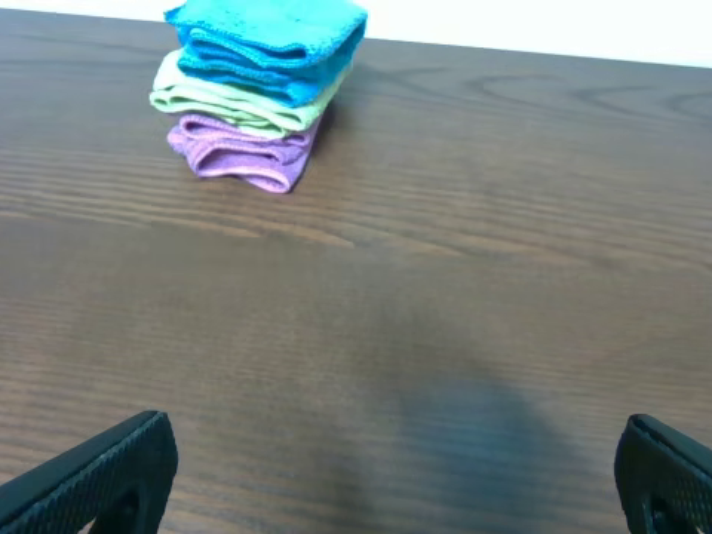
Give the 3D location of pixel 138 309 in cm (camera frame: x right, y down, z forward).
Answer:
(-12.2, 2.4, 28.2)

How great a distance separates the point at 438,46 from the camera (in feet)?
1.79

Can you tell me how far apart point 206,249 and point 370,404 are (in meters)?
0.15

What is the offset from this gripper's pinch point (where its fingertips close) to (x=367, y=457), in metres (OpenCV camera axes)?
(-0.001, 0.055, 0.128)

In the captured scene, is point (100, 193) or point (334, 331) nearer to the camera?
point (334, 331)

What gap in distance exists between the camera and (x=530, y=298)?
0.948 ft

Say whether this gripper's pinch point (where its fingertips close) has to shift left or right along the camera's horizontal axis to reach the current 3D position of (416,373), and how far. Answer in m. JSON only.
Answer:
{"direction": "right", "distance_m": 0.026}

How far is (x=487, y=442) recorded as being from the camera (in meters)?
0.23

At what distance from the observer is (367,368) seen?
0.26 meters

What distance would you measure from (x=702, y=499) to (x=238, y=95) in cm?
34.1

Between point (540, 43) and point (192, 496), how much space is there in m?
0.58

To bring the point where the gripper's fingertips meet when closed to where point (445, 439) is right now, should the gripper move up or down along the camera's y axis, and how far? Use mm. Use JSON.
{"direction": "down", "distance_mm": 49}

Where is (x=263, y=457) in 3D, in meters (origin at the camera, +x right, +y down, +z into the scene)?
(-0.042, 0.087, 0.223)

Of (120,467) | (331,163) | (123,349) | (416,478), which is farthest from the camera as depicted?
(331,163)

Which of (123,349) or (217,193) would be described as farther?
(217,193)

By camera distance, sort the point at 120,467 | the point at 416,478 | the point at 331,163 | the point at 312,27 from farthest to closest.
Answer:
the point at 331,163, the point at 312,27, the point at 416,478, the point at 120,467

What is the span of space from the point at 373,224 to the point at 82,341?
0.18m

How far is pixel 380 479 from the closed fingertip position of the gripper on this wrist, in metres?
0.14

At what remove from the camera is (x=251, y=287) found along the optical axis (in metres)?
0.29

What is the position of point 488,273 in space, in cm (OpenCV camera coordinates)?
(8.5, 0.4, 30.4)

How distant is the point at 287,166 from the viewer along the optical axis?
35.4 cm

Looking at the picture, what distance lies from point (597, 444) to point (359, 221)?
0.650 feet

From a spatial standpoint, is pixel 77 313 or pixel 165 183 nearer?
pixel 77 313

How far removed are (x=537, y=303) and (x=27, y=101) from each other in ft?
1.50

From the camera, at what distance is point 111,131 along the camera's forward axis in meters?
0.41

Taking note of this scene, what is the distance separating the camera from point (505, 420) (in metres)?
0.23

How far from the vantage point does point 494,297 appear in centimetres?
29.0
